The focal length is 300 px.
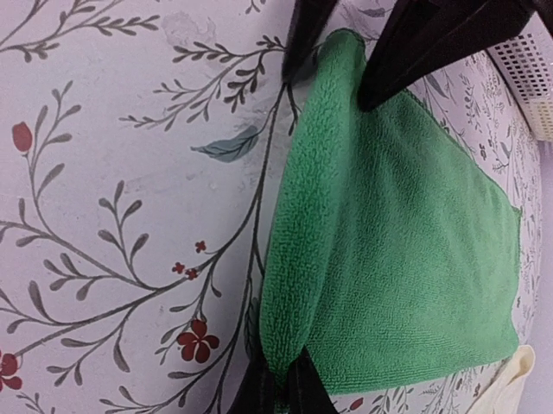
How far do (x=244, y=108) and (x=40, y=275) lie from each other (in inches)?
3.72

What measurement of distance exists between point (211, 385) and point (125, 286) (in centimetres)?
4.8

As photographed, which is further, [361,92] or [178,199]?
[361,92]

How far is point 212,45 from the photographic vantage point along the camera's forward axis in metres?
0.105

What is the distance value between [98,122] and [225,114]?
0.046m

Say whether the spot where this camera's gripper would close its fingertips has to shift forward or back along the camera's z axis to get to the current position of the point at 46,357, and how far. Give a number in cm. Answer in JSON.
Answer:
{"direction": "back", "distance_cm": 2.8}

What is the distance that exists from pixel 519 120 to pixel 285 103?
1.494 feet

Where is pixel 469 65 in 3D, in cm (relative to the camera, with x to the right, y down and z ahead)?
(20.7, -15.0, 24.7)

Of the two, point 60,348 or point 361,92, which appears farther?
point 361,92

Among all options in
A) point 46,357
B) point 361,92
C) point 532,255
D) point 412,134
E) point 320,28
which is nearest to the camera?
point 46,357

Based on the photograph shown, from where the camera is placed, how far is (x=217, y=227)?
10.0cm

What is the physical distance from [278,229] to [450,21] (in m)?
0.095

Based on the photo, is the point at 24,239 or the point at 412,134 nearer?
the point at 24,239

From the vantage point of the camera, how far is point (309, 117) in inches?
4.06

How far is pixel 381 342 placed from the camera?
4.95 inches

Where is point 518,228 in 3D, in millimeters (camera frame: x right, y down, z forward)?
(290, 28, 271)

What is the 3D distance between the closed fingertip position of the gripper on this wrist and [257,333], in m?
0.014

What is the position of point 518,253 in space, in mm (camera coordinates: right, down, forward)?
(289, 58, 268)

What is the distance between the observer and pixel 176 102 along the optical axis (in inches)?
3.80

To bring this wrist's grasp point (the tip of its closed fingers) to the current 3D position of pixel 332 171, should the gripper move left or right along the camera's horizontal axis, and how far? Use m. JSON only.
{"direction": "right", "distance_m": 0.018}

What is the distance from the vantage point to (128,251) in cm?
8.4

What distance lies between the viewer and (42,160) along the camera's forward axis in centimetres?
7.2

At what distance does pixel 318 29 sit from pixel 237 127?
1.85 inches

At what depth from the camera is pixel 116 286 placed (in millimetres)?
81

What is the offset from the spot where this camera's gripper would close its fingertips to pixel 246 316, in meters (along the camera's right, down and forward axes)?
(-0.013, -0.012, 0.009)

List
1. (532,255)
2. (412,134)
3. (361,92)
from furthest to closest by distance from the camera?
1. (532,255)
2. (412,134)
3. (361,92)

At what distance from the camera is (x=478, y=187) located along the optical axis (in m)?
0.201
